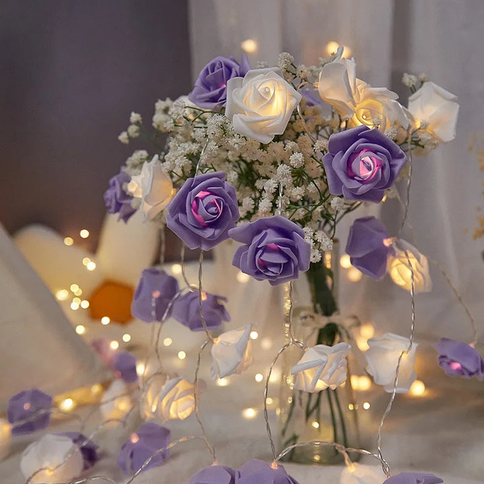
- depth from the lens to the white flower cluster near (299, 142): 0.756 metres
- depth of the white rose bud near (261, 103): 0.702 metres
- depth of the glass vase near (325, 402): 0.839 metres
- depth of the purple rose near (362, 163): 0.686 metres
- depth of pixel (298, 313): 0.842 metres
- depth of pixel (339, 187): 0.696 metres
